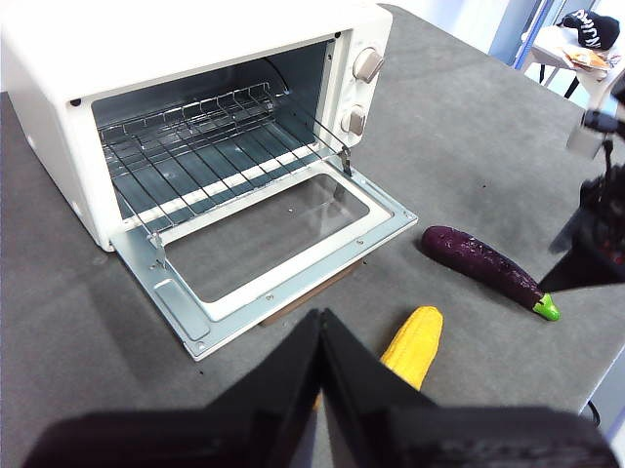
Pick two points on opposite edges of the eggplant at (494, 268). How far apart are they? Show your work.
Real size ≈ 3.8 cm
Edge pixels: (486, 284), (502, 254)
Size in pixels = √((502 - 486)² + (284 - 254)²) = 34 px
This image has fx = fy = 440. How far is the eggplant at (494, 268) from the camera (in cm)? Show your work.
Distance from the camera = focal length · real size / size in pixels = 440 · 3.8 / 34 = 49.2 cm
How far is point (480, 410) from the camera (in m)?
0.06
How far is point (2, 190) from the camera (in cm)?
51.8
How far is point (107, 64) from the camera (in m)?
0.34
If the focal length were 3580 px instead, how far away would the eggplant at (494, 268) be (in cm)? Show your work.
Distance from the camera = focal length · real size / size in pixels = 3580 · 3.8 / 34 = 400.1 cm
